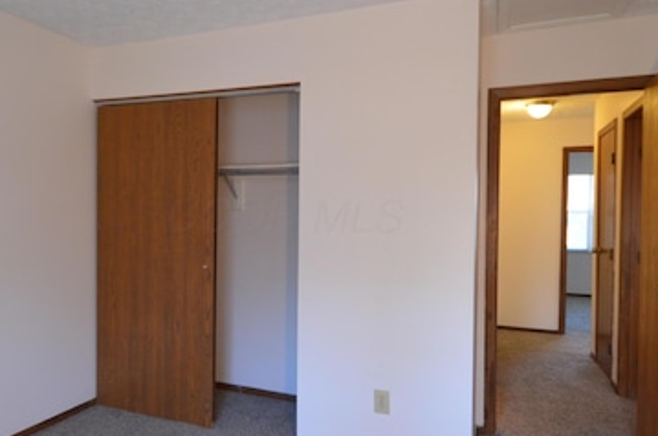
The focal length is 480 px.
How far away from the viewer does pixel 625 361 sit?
3739mm

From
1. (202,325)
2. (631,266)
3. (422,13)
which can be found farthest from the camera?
(631,266)

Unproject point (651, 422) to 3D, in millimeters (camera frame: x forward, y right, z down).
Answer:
(2511, 1557, 1000)

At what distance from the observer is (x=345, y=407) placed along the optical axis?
263 centimetres

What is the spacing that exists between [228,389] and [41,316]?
4.80ft

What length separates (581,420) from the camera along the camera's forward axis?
3.27 metres

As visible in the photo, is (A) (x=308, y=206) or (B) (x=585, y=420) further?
(B) (x=585, y=420)

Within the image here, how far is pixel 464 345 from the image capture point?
2.44m

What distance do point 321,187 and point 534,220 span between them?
160 inches

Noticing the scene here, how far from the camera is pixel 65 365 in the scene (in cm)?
300

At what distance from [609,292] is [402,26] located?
3375 mm

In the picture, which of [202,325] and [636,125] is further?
[636,125]

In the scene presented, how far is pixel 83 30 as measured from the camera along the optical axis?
2.83 m

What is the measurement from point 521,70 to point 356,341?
73.2 inches

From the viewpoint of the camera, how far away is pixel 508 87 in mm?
2969

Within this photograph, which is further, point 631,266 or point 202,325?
point 631,266

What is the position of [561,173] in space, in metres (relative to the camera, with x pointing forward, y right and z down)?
(5.89, 2.68, -0.53)

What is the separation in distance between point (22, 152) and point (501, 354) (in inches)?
172

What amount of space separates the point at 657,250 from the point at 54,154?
3.37 m

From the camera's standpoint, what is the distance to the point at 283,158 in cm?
345

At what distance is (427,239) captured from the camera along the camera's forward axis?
2496 millimetres

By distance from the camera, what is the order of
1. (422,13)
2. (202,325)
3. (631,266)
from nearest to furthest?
(422,13)
(202,325)
(631,266)

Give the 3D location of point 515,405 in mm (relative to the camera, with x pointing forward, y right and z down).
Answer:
(3471, 1271, 1304)
